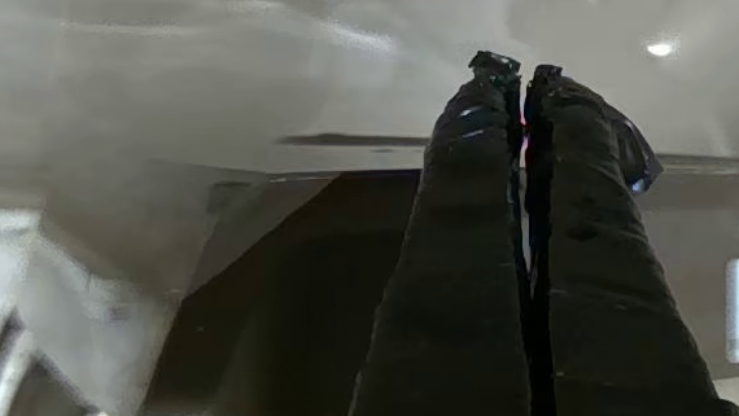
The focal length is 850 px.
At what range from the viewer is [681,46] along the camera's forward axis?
526 millimetres

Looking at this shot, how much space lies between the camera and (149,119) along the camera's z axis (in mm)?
488

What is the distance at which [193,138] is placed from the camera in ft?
1.675

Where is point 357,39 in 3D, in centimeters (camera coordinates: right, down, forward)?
(-0.7, -9.2, 46.0)

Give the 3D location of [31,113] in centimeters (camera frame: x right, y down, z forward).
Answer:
(-18.0, -5.1, 46.4)

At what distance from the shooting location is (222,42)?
1.447 ft

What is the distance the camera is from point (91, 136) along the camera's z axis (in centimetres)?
49.0

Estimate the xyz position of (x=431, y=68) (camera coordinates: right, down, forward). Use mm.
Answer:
(35, -83, 497)

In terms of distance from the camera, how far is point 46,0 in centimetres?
39.3

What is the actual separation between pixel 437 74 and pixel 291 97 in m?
0.087

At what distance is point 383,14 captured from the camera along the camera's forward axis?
1.462 feet

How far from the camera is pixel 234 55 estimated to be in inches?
17.77

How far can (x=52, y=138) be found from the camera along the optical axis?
48.6 centimetres
